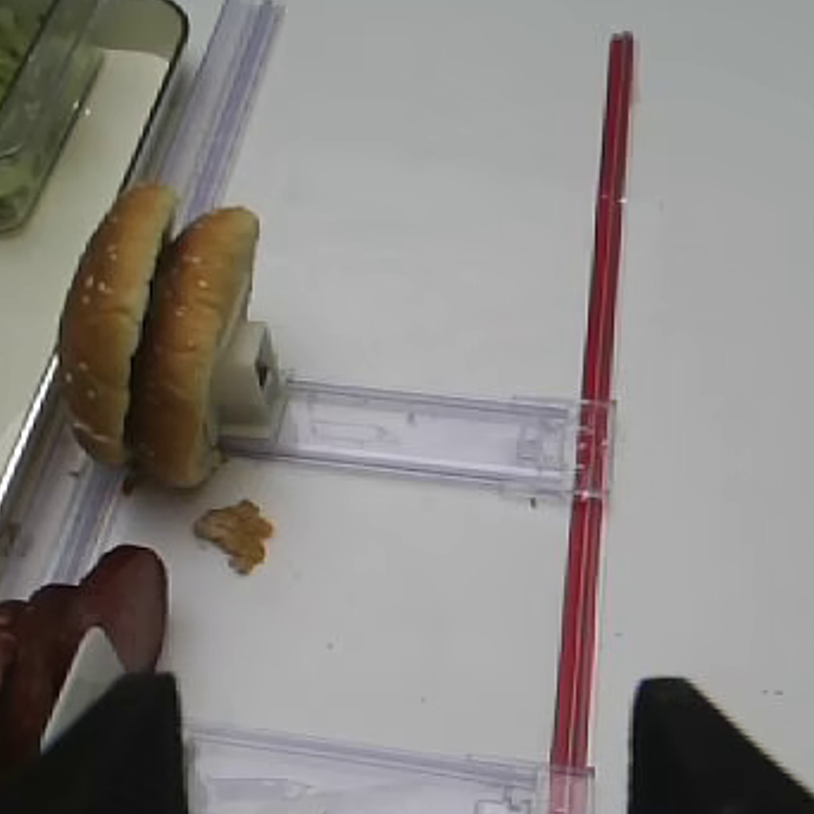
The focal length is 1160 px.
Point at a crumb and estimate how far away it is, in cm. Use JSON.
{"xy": [234, 534], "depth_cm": 38.2}
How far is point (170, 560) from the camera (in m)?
0.378
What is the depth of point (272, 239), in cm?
45.9
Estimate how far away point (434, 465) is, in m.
0.397
